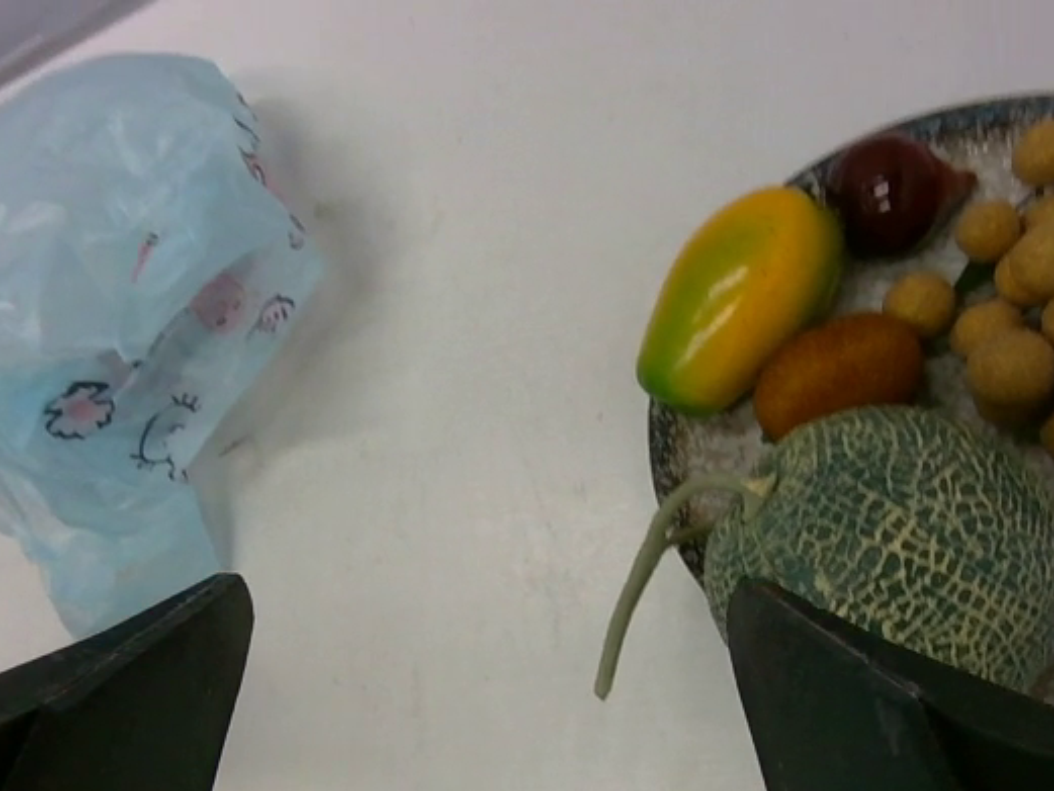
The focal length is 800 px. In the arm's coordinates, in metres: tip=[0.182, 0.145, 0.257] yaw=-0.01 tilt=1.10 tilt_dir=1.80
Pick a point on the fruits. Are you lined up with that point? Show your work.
Fruits: at (899, 537)
Spot straight below the gripper: (723, 617)
Offset right in the picture ≈ 0.075 m
Offset up in the picture ≈ 0.023 m
Picture right, in the arm's axes = (cos(yaw), sin(yaw)) = (cos(-0.01), sin(-0.01)) = (1.000, -0.010)
Picture up, in the arm's axes = (-sin(yaw), cos(yaw)) = (0.010, 1.000)
Move = offset right · picture right + offset up · picture up = 0.075 · (1.000, -0.010) + 0.023 · (0.010, 1.000) = (0.075, 0.022) m
Target = tip + move = (0.182, 0.145) + (0.075, 0.022) = (0.257, 0.167) m
Length of the move = √(0.075² + 0.022²) = 0.078 m
Lined up (within 0.02 m)? 0.078 ≥ 0.02, so no
